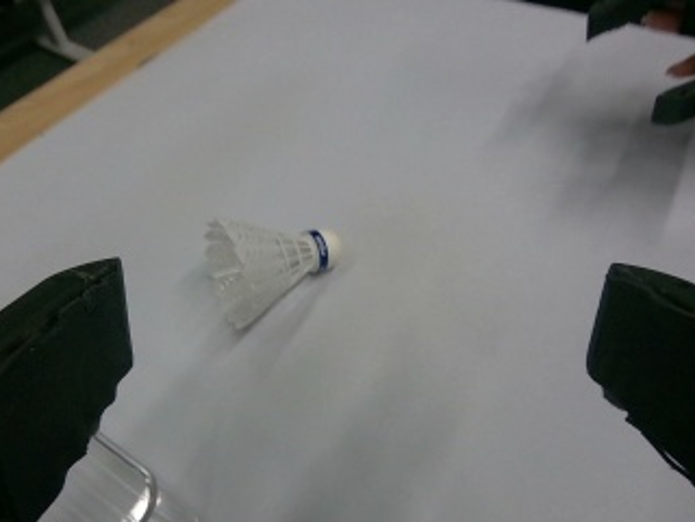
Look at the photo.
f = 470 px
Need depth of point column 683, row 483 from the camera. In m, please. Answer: I'd say 0.233 metres.
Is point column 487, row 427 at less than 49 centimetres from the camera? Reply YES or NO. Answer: YES.
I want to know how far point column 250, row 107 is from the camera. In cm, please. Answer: Around 39.9 centimetres.
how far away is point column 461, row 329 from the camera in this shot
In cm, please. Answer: It's 27.8 centimetres away.
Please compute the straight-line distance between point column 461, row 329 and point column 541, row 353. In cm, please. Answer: That's roughly 4.5 centimetres.
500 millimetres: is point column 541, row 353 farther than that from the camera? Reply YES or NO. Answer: NO.
